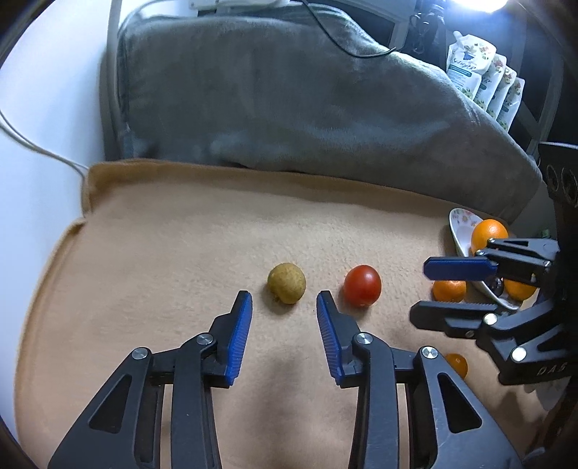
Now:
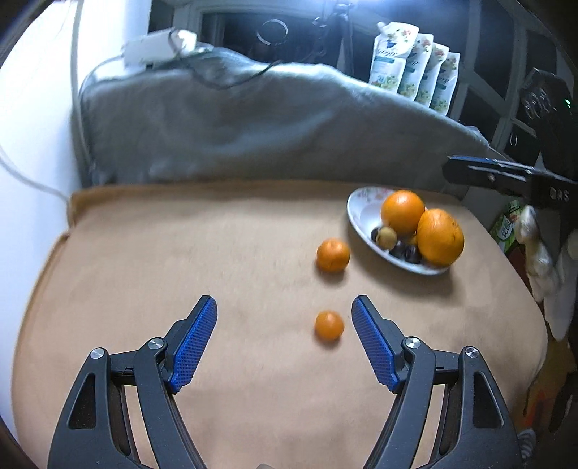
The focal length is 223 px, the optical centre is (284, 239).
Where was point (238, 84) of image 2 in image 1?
[361, 58]
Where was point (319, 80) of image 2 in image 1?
[439, 82]
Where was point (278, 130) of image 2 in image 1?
[395, 127]
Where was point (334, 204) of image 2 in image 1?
[431, 223]
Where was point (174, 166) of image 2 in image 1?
[252, 145]
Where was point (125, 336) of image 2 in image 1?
hidden
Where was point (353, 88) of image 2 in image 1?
[465, 101]
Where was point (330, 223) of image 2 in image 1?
[431, 244]
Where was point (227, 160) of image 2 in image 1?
[331, 150]
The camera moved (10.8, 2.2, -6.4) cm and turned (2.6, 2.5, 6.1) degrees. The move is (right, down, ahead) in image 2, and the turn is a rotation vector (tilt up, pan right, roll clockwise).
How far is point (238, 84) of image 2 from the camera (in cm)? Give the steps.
Same point in image 1: (361, 58)
Lens distortion: too large to triangulate
Depth by eye ≈ 22.9 cm
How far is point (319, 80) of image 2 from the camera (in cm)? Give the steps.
Same point in image 1: (439, 82)
Lens distortion: too large to triangulate
Depth by eye ≈ 24.5 cm
